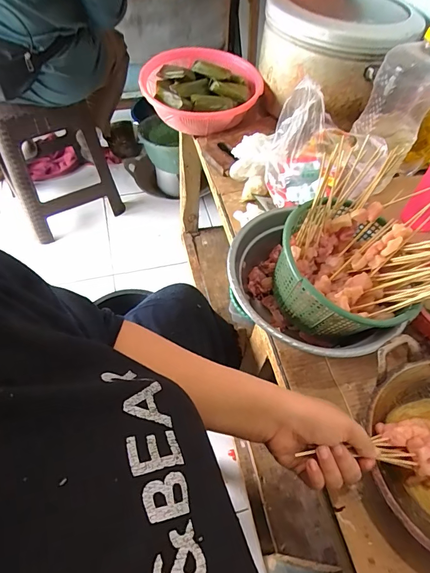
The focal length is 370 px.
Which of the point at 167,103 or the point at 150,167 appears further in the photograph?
the point at 150,167

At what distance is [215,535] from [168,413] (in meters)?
0.074

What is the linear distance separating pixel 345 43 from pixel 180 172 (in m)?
0.589

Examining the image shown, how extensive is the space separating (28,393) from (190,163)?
0.973m

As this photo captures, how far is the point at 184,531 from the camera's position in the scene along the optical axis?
0.675 feet

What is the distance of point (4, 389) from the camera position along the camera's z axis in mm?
163

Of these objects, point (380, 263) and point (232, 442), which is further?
point (232, 442)

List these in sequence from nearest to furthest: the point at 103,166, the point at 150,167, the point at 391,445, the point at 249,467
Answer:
1. the point at 391,445
2. the point at 249,467
3. the point at 103,166
4. the point at 150,167

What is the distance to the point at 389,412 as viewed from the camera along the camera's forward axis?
46.2cm

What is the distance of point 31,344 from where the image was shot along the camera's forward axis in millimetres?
190

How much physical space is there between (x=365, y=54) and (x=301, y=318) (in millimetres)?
492

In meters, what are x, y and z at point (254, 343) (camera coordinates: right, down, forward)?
(0.066, 0.095, 0.626)

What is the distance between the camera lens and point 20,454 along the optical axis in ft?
0.540

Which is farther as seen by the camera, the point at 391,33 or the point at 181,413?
the point at 391,33

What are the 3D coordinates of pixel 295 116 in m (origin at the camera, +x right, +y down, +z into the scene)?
(0.123, -0.262, 0.575)

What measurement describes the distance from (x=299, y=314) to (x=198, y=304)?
0.689ft

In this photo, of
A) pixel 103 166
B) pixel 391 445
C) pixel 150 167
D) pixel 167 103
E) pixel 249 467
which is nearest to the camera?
pixel 391 445

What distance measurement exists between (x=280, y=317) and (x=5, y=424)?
42.4 centimetres

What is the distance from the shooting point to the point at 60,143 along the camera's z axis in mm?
1566

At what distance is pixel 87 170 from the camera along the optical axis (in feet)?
5.359

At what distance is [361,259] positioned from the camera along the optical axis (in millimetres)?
497

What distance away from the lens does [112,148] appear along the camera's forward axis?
5.707ft

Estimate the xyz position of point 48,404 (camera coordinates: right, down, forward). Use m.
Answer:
(-0.081, 0.057, 0.182)
